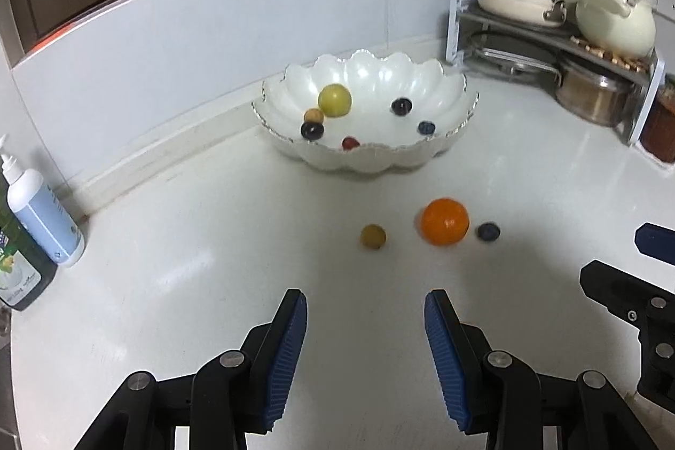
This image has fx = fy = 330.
Q: If a text caption were centered exactly between the orange at pixel (444,221) and the yellow-green fruit at pixel (335,100), on which side of the caption would the orange at pixel (444,221) be: left or right?
A: right
Q: Which way would a fan aimed from the dark blue berry at the olive-coloured fruit at pixel (373,236) push the air, right or left as seen by the camera?
A: left
Q: With a dark bar growing down from the image's top, would the olive-coloured fruit at pixel (373,236) stay uncovered longer than the yellow-green fruit at pixel (335,100)?
A: yes
Q: Would a line sliding down from the top of the photo reach the orange at pixel (444,221) before the yellow-green fruit at pixel (335,100)?
A: no
Q: If this were one lens of a stereo pair, which would show the larger disparity between left and right images: the dark blue berry or the yellow-green fruit at pixel (335,100)?
A: the dark blue berry
Q: With pixel x increasing to the right, is the image centre's x minus the dark blue berry's x-coordinate negative or positive?
A: negative
